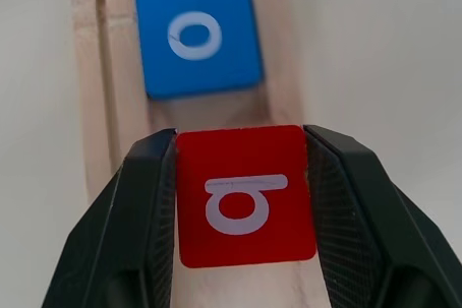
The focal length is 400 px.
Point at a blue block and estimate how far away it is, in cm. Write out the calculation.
Pixel: (199, 47)
Edges: (141, 44), (256, 29)
Size in pixels = sqrt((256 - 141)^2 + (44 - 29)^2) = 116 px
Real size ≈ 3.2 cm
Distance from the camera = focal length * real size / size in pixels = 400 * 3.2 / 116 = 11.0 cm
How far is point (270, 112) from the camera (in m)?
0.11
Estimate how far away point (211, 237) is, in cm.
9.4
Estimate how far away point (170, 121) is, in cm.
11.2
